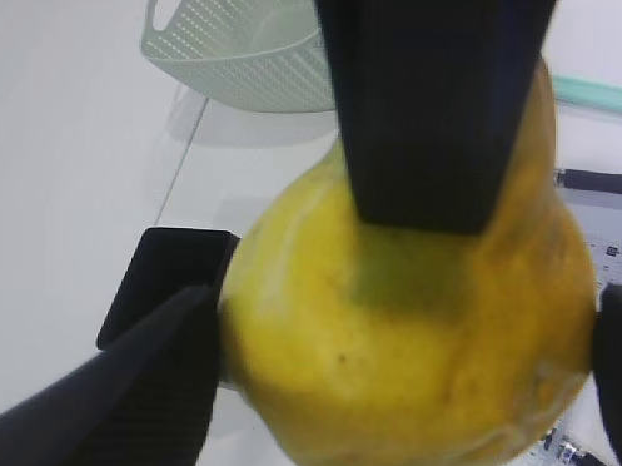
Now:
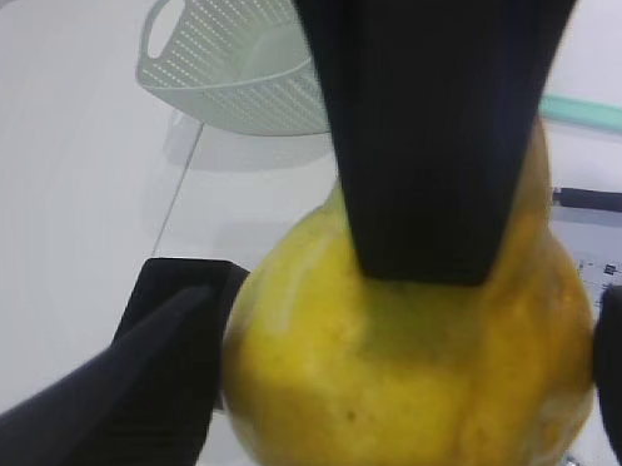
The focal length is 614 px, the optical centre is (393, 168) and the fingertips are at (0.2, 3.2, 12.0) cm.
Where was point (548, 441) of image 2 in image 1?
[543, 400]
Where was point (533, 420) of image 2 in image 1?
[528, 375]
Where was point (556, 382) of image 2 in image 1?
[553, 340]
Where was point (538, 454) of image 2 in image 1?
[532, 411]
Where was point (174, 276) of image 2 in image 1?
[173, 242]
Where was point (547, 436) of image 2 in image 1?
[542, 394]
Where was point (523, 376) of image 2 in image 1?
[519, 329]
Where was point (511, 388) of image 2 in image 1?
[506, 341]
